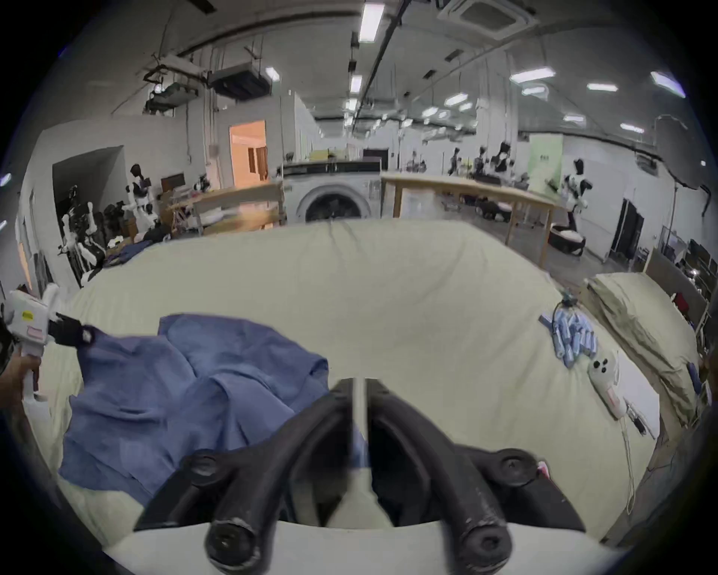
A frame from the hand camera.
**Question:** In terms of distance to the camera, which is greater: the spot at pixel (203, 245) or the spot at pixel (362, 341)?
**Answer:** spot at pixel (203, 245)

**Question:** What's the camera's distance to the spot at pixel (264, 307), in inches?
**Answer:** 14.6

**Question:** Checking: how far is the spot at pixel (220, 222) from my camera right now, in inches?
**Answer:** 63.1

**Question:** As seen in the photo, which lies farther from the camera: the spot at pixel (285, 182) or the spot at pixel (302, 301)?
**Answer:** spot at pixel (285, 182)

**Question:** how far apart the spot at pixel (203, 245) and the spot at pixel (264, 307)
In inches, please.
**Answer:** 24.5

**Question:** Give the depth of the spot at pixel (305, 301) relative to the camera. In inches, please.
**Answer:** 15.2

